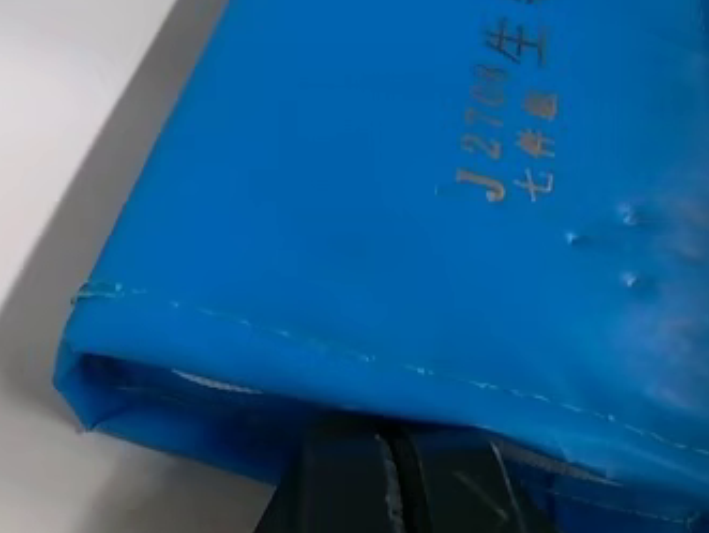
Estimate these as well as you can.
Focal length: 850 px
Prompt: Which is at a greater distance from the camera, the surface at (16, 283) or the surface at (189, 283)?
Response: The surface at (16, 283)

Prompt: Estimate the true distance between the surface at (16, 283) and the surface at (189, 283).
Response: Approx. 3.6 cm

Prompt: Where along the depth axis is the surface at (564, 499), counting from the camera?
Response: Approx. 9.8 cm

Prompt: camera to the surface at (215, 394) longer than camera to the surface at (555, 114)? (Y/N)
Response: N

